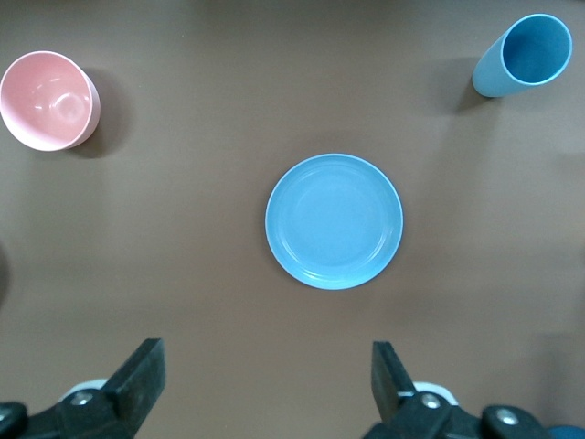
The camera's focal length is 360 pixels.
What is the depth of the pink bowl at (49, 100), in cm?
49.5
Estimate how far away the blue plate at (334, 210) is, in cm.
52.8
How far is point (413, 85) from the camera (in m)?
0.511
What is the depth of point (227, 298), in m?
0.557
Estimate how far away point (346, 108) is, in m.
0.519
